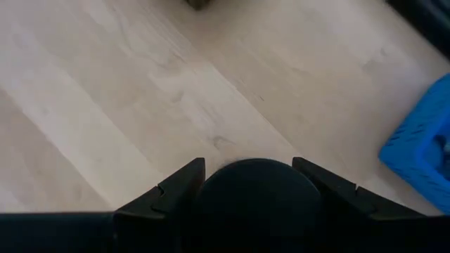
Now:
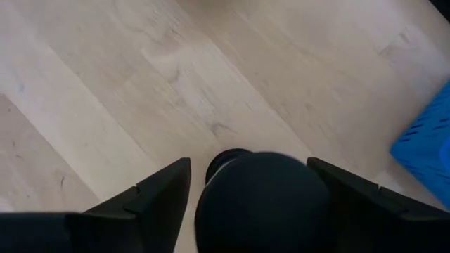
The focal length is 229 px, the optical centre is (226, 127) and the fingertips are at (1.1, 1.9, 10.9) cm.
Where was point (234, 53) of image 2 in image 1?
[232, 74]
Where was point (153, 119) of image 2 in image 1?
[159, 134]
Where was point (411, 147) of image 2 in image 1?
[395, 151]
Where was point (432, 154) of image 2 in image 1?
[412, 156]
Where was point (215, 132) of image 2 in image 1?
[216, 144]
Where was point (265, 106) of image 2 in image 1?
[261, 120]
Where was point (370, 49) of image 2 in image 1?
[354, 65]
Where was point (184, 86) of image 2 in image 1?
[187, 105]
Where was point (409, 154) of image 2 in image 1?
[394, 157]
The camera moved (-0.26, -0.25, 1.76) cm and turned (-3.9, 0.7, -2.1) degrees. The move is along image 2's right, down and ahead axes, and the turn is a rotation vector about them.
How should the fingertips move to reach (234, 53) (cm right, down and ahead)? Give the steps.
Match in image 1: (232, 74)
Lens distortion: small
Without the rotation = (232, 74) rotated by (3.9, -0.7, 2.1) degrees = (232, 58)
Disparity in y = 58 − 53 = 5 px, too small to triangulate
Depth ≈ 17.7 cm
Right of the camera = (x − centre x) × depth ÷ focal length = (234 − 226) × 17.7 ÷ 229 = 0.6 cm
Down from the camera = (y − centre y) × depth ÷ focal length = (53 − 127) × 17.7 ÷ 229 = -5.7 cm
Offset = (right, down, depth) − fingertips = (0.6, -5.7, 17.7) − (1.1, 1.9, 10.9) = (-0.5, -7.6, 6.8) cm
Between the fingers? no
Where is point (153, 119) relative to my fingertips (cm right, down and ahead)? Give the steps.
Match in image 1: (159, 134)
Lens distortion: small
Without the rotation = (159, 134) rotated by (3.9, -0.7, 2.1) degrees = (156, 116)
Disparity in x = 156 − 153 = 3 px, too small to triangulate
Depth ≈ 17.0 cm
Right of the camera = (x − centre x) × depth ÷ focal length = (153 − 226) × 17.0 ÷ 229 = -5.4 cm
Down from the camera = (y − centre y) × depth ÷ focal length = (119 − 127) × 17.0 ÷ 229 = -0.6 cm
Offset = (right, down, depth) − fingertips = (-5.4, -0.6, 17.0) − (1.1, 1.9, 10.9) = (-6.5, -2.5, 6.1) cm
Between the fingers? no
